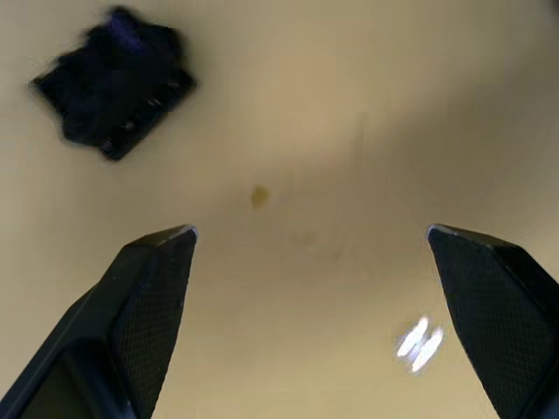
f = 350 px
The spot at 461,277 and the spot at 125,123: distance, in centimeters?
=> 16.2 cm.
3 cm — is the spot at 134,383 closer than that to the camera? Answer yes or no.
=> No.
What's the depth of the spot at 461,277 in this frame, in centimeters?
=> 8.6 cm.
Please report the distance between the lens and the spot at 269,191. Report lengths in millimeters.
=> 177 mm.
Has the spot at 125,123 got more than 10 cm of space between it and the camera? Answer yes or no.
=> Yes.
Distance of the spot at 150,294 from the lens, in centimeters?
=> 6.8 cm.
